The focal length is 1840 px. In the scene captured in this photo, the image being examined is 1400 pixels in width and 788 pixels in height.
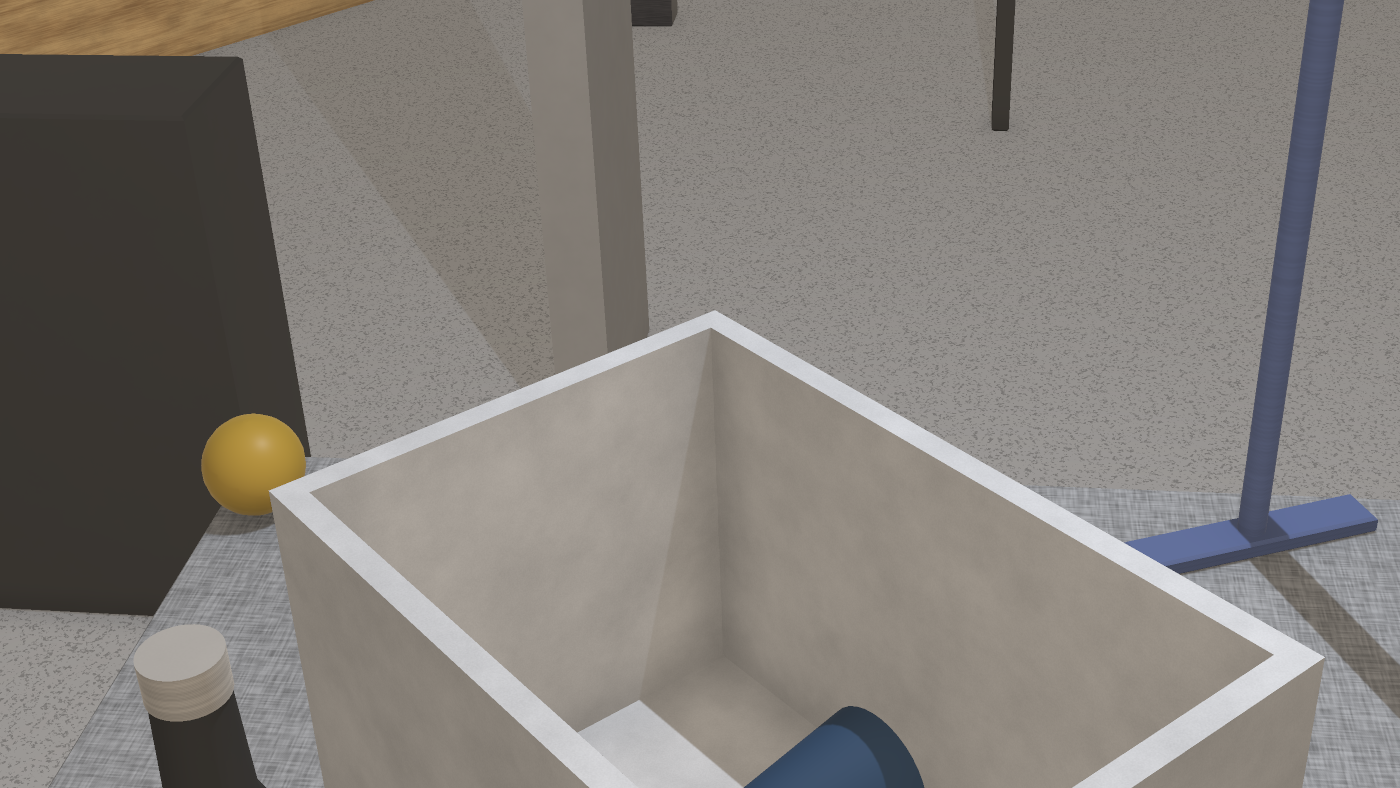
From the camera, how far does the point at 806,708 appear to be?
1.015 metres

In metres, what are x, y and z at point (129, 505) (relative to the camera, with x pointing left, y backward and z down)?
(0.675, -2.180, 0.132)

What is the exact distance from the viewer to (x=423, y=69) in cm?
385.9

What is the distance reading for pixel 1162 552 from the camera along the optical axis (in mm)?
1125

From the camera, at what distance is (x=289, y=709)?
1047 millimetres

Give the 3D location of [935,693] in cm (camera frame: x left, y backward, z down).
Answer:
(-11.6, -91.0, 14.8)

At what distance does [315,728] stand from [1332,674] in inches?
22.12

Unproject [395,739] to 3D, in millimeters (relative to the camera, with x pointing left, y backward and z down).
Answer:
(135, -819, 154)

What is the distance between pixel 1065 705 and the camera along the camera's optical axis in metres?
0.830

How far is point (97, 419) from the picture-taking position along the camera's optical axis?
2.121m

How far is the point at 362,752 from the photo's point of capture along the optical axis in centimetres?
86.4

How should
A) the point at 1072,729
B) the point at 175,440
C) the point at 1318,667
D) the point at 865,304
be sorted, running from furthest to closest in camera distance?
1. the point at 865,304
2. the point at 175,440
3. the point at 1072,729
4. the point at 1318,667

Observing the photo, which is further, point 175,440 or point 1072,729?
point 175,440

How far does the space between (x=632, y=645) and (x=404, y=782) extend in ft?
0.699

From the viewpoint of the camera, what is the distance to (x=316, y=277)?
120.00 inches

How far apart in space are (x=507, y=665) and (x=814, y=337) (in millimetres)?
1885

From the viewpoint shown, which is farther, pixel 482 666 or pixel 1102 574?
pixel 1102 574

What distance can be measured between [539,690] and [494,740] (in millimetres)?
261

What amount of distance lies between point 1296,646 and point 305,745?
0.551 meters

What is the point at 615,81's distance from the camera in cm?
248.2

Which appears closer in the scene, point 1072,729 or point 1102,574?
point 1102,574

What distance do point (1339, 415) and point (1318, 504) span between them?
4.893 feet

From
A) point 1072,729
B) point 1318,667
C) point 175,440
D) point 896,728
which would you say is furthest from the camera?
point 175,440
